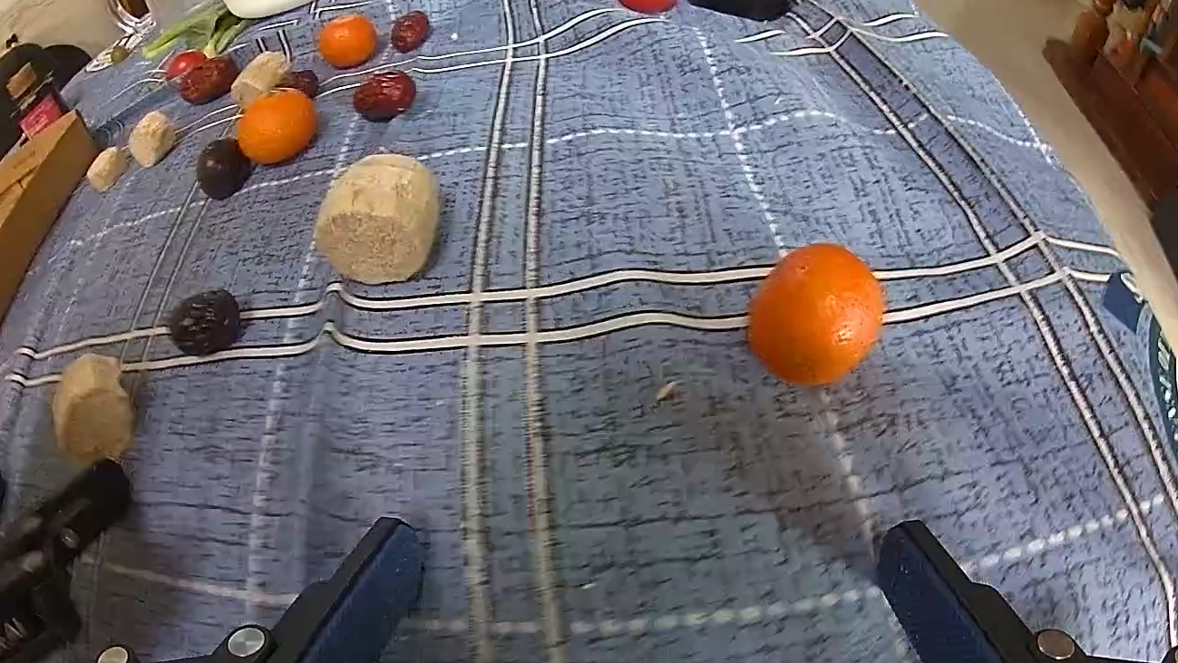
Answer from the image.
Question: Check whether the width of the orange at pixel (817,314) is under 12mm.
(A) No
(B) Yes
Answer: A

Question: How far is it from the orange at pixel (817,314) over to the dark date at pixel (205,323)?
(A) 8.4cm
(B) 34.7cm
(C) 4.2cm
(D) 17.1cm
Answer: D

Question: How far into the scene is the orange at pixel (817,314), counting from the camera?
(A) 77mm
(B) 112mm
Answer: B

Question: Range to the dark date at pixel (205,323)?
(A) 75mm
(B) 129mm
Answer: B

